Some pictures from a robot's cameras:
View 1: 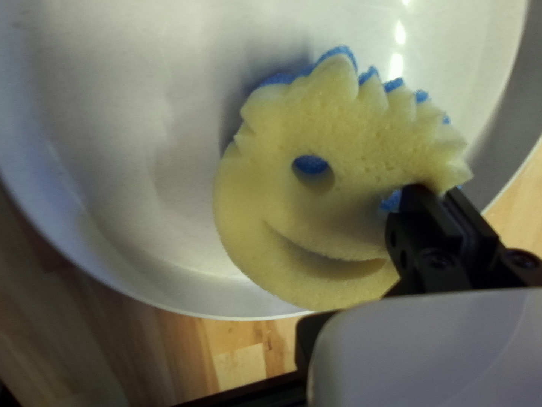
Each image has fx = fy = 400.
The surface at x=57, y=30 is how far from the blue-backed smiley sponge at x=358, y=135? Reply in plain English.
A straight line from the blue-backed smiley sponge at x=358, y=135 to the surface at x=57, y=30 would be 11.3 cm long.

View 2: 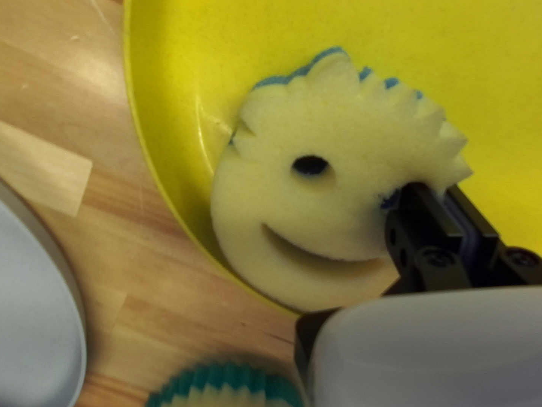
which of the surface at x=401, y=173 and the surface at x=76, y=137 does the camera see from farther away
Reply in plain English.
Of the surface at x=401, y=173 and the surface at x=76, y=137, the one farther from the camera is the surface at x=76, y=137.

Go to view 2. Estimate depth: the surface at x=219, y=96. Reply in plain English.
The distance between the lens and the surface at x=219, y=96 is 17.3 cm.

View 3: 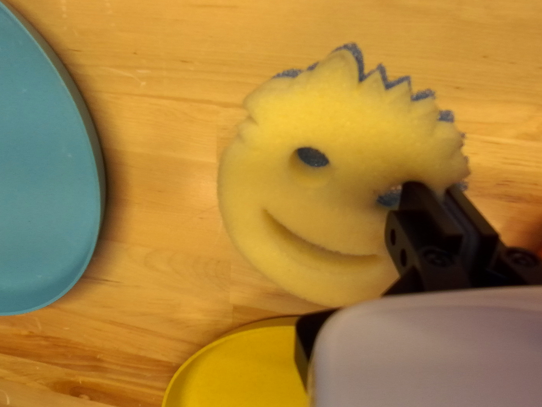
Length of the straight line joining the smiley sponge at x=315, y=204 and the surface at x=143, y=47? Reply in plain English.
distance from the smiley sponge at x=315, y=204 to the surface at x=143, y=47 is roughly 14.7 cm

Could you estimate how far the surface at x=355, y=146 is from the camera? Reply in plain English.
From the lens, the surface at x=355, y=146 is about 14.3 cm away.

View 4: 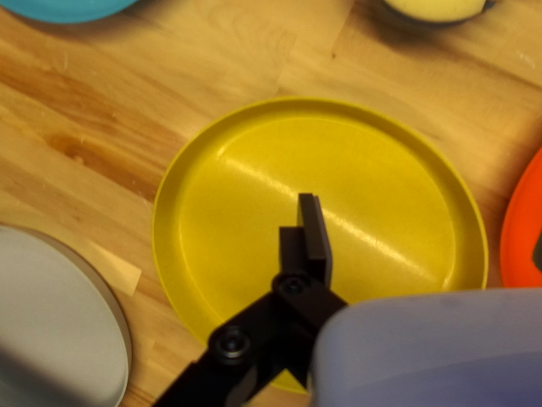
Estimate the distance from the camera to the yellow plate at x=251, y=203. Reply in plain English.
The yellow plate at x=251, y=203 has a depth from the camera of 31.8 cm.

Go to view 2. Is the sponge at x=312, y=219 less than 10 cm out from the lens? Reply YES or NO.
NO

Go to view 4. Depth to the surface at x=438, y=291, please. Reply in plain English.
Relative to the camera, the surface at x=438, y=291 sits at a depth of 30.0 cm.

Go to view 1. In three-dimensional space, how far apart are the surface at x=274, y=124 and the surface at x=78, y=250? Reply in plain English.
The surface at x=78, y=250 lies at a distance from the surface at x=274, y=124 of about 10.6 cm.

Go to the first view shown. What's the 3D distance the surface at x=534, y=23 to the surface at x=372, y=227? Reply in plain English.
A straight line from the surface at x=534, y=23 to the surface at x=372, y=227 would be 12.6 cm long.

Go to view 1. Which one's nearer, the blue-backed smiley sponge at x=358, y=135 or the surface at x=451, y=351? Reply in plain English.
Of the blue-backed smiley sponge at x=358, y=135 and the surface at x=451, y=351, nearest the camera position is the surface at x=451, y=351.

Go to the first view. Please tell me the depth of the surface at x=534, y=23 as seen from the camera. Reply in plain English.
The camera sees the surface at x=534, y=23 at a depth of 18.6 cm.

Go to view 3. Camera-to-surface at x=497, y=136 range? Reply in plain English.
The depth of the surface at x=497, y=136 is 21.5 cm.

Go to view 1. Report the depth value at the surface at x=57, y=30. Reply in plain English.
The surface at x=57, y=30 is at a depth of 14.3 cm.

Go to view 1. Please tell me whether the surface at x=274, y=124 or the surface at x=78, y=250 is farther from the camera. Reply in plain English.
Depth comparison of the surface at x=274, y=124 and the surface at x=78, y=250: the farther is the surface at x=78, y=250.

